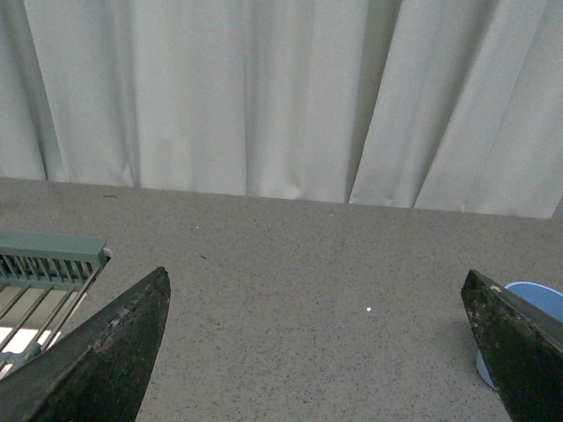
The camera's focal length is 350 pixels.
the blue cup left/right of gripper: Right.
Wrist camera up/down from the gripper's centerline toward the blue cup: Down.
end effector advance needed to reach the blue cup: 19.1 cm.
